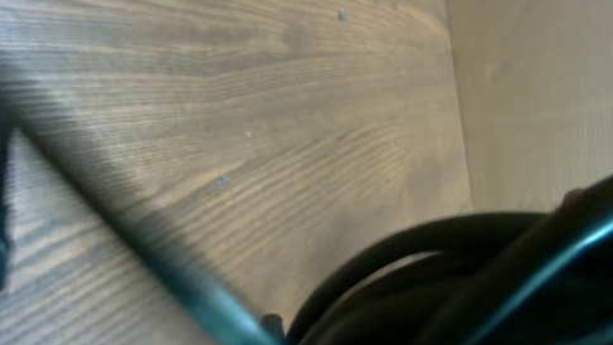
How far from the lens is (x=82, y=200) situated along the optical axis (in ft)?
0.813

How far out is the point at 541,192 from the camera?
78.9cm

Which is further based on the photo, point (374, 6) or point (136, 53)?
point (374, 6)

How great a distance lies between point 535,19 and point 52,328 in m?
0.833

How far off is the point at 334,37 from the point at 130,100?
271mm

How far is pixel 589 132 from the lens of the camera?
0.718 m

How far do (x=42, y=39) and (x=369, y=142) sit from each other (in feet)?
1.203

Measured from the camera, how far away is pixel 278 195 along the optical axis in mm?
382

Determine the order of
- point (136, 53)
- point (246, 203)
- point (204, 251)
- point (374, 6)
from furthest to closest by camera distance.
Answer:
point (374, 6) > point (246, 203) > point (204, 251) > point (136, 53)

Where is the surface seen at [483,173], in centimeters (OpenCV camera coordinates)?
(37.8, 0.1, 84.7)

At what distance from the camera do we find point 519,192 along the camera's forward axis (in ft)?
2.674

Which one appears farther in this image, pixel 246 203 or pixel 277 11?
pixel 277 11

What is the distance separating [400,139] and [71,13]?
44.9 centimetres

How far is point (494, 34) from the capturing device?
30.46 inches

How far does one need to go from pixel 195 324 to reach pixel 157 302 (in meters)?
0.037

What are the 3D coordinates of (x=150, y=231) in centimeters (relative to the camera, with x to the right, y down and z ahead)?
(-10.4, 4.0, 28.0)

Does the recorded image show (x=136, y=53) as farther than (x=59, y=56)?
Yes

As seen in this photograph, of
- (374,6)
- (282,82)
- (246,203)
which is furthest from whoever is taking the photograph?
(374,6)

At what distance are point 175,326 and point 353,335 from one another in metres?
0.248

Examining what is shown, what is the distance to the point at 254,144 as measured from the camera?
364 mm

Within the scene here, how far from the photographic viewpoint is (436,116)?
72.6cm

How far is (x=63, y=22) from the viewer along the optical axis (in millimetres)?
250

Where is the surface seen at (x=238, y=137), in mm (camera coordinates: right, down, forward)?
(-56, -29, 350)
